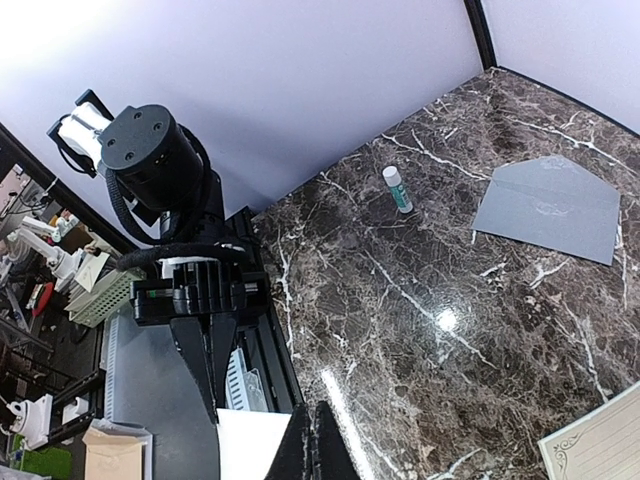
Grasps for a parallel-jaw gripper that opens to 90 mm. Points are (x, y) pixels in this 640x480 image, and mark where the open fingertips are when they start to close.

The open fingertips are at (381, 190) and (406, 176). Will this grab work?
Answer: Yes

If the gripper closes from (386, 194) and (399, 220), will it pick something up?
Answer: No

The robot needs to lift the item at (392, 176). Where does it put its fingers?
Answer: [[383, 190], [408, 180]]

